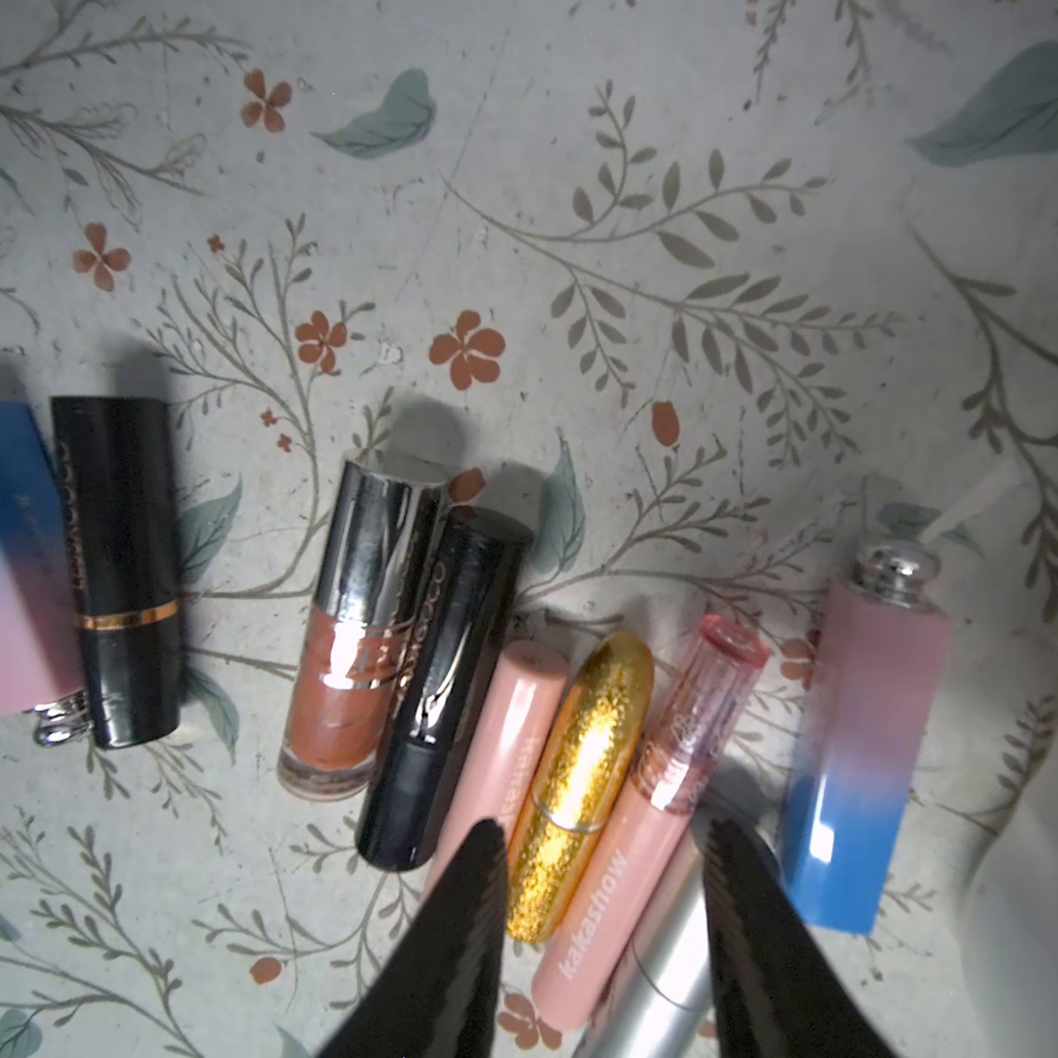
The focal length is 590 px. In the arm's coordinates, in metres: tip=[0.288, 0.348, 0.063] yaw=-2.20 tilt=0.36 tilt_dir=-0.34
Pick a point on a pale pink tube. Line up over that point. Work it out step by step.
Pale pink tube: pixel (497, 734)
Going straight down, the gripper lands at: (637, 732)
Offset right in the image ≈ -0.033 m
Offset up in the image ≈ -0.003 m
Image right, in the arm's axes = (cos(yaw), sin(yaw)) = (cos(-2.20), sin(-2.20)) = (-0.589, -0.808)
Image up, in the arm's axes = (-sin(yaw), cos(yaw)) = (0.808, -0.589)
Move = offset right * image right + offset up * image up = -0.033 * (-0.589, -0.808) + (-0.003) * (0.808, -0.589) = (0.017, 0.028) m
Target = tip + move = (0.288, 0.348) + (0.017, 0.028) = (0.305, 0.376) m
Length of the move = sqrt(0.017^2 + 0.028^2) = 0.033 m
Already lined up (within 0.02 m)? 0.033 >= 0.02, so no
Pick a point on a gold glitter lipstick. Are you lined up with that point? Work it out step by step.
Gold glitter lipstick: pixel (581, 778)
Going straight down, the gripper lands at: (637, 732)
Offset right in the image ≈ -0.012 m
Offset up in the image ≈ -0.010 m
Image right, in the arm's axes = (cos(yaw), sin(yaw)) = (cos(-2.20), sin(-2.20)) = (-0.589, -0.808)
Image up, in the arm's axes = (-sin(yaw), cos(yaw)) = (0.808, -0.589)
Move = offset right * image right + offset up * image up = -0.012 * (-0.589, -0.808) + (-0.010) * (0.808, -0.589) = (-0.001, 0.016) m
Target = tip + move = (0.288, 0.348) + (-0.001, 0.016) = (0.287, 0.364) m
Length of the move = sqrt((-0.001)^2 + 0.016^2) = 0.016 m
Lined up (within 0.02 m)? 0.016 < 0.02, so yes
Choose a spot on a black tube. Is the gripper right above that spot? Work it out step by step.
Black tube: pixel (444, 688)
Going straight down, the gripper lands at: (637, 732)
Offset right in the image ≈ -0.043 m
Offset up in the image ≈ 0.010 m
Image right, in the arm's axes = (cos(yaw), sin(yaw)) = (cos(-2.20), sin(-2.20)) = (-0.589, -0.808)
Image up, in the arm's axes = (-sin(yaw), cos(yaw)) = (0.808, -0.589)
Move = offset right * image right + offset up * image up = -0.043 * (-0.589, -0.808) + 0.010 * (0.808, -0.589) = (0.033, 0.029) m
Target = tip + move = (0.288, 0.348) + (0.033, 0.029) = (0.321, 0.377) m
Length of the move = sqrt(0.033^2 + 0.029^2) = 0.044 m
Lined up (within 0.02 m)? 0.044 >= 0.02, so no
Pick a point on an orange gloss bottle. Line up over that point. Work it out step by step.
Orange gloss bottle: pixel (353, 641)
Going straight down, the gripper lands at: (637, 732)
Offset right in the image ≈ -0.064 m
Offset up in the image ≈ 0.019 m
Image right, in the arm's axes = (cos(yaw), sin(yaw)) = (cos(-2.20), sin(-2.20)) = (-0.589, -0.808)
Image up, in the arm's axes = (-sin(yaw), cos(yaw)) = (0.808, -0.589)
Move = offset right * image right + offset up * image up = -0.064 * (-0.589, -0.808) + 0.019 * (0.808, -0.589) = (0.053, 0.041) m
Target = tip + move = (0.288, 0.348) + (0.053, 0.041) = (0.341, 0.389) m
Length of the move = sqrt(0.053^2 + 0.041^2) = 0.067 m
Already lined up (within 0.02 m)? 0.067 >= 0.02, so no
